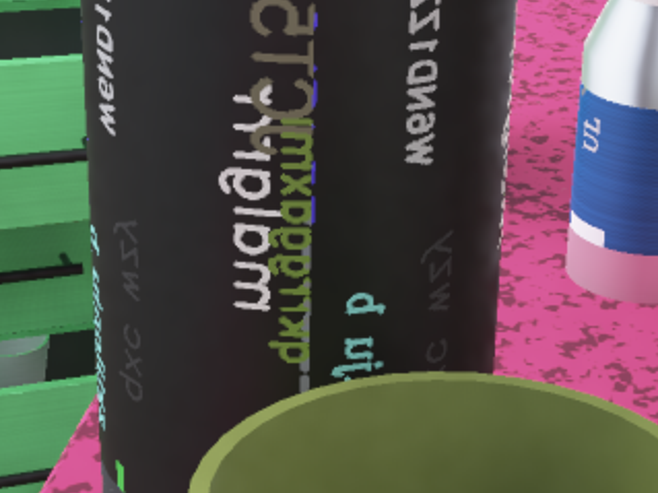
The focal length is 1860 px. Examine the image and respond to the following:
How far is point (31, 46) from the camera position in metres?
1.79

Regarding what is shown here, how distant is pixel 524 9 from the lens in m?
0.78

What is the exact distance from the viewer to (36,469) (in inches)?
66.57

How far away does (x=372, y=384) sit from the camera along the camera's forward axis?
31.3 cm
